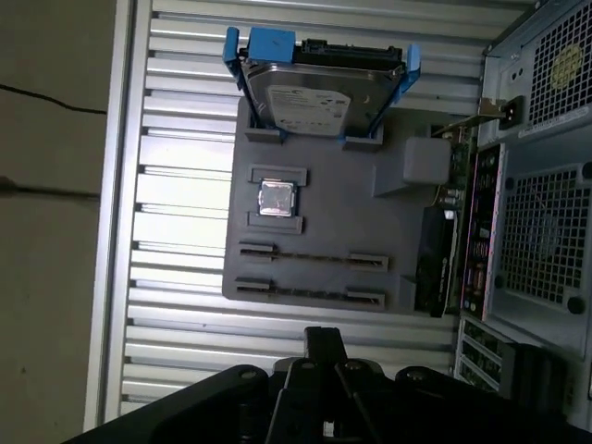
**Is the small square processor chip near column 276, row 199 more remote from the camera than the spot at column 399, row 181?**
Yes

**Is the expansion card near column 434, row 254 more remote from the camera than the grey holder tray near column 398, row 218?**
No

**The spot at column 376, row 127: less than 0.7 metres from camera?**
Yes

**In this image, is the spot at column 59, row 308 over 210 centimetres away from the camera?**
No

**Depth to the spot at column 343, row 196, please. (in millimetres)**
The camera is 366 millimetres from the spot at column 343, row 196.

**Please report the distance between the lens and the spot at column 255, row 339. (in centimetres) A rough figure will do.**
38 centimetres, roughly.

